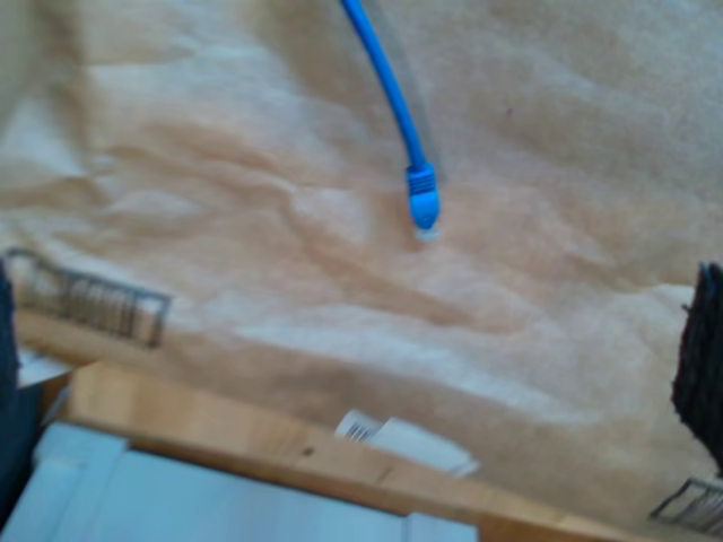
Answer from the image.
<question>Please report the distance between the lens and point (236, 264). Round it. Tell me briefly.</question>
<answer>Estimated at 33cm.</answer>
<question>What's the range from the camera to point (445, 313)? Round it. Answer in a sentence.</question>
<answer>It's roughly 35cm from the lens.</answer>
<question>Find the distance between point (157, 44) and the camera. Round it. Answer in a sentence.</question>
<answer>It's about 28cm away.</answer>
